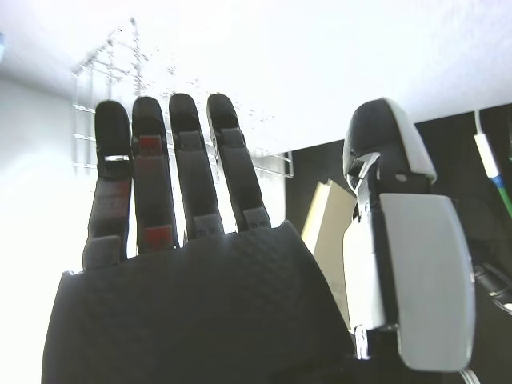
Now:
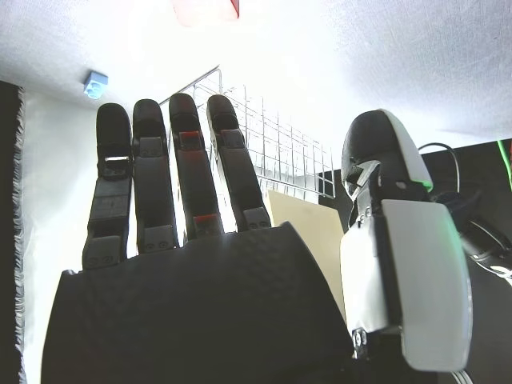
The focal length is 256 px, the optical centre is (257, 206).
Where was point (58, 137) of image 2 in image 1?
out of view
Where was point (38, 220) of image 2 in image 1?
out of view
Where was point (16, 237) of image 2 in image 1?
out of view
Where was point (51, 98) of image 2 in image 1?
out of view
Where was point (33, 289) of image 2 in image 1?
out of view
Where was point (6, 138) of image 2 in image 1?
out of view
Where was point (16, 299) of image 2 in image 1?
out of view
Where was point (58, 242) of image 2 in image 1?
out of view
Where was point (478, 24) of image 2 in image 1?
out of view
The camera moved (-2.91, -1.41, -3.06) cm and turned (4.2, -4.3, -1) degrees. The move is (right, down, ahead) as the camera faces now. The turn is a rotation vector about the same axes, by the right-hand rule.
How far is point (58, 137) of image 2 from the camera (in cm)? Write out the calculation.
In image 1: out of view, so can't triangulate
Depth by eye ≈ 24.4 cm
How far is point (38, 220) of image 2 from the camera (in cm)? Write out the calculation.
In image 1: out of view, so can't triangulate
Depth by eye ≈ 23.0 cm
